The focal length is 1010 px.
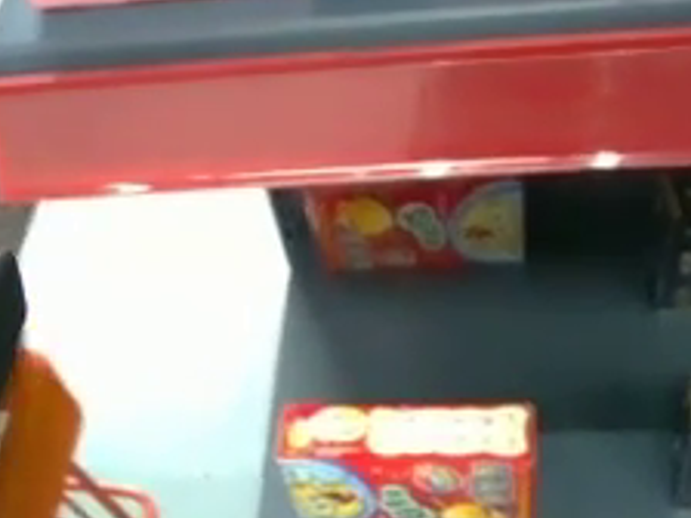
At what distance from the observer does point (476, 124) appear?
12.42 inches

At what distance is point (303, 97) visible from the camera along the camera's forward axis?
1.044 ft

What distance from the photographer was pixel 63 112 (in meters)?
0.332

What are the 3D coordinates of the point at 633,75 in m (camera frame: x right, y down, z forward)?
(0.085, -0.053, 0.303)

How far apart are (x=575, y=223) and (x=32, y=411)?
512 millimetres

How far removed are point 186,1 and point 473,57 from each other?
97 mm

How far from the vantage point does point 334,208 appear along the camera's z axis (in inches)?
31.14

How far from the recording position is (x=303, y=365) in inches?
30.76

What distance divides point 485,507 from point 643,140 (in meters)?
0.422

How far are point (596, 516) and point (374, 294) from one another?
249 millimetres

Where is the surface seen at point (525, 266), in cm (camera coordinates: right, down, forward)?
(14.4, 0.7, 80.8)

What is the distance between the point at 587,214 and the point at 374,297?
188 millimetres

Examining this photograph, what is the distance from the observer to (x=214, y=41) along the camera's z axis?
323 millimetres

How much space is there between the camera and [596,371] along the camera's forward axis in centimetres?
73.8

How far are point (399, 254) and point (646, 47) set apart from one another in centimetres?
52.0

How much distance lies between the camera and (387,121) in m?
0.319

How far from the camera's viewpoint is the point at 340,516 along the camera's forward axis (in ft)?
2.338

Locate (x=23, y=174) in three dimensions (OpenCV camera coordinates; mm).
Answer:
(-110, -29, 346)
